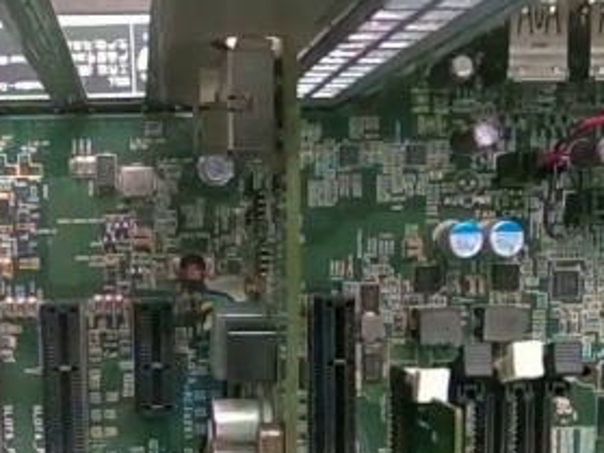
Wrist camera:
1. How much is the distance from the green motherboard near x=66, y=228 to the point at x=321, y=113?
0.065 m.
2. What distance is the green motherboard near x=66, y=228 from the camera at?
0.191 m.
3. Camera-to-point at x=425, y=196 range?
0.207 m.
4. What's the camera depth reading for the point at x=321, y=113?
0.203 m.
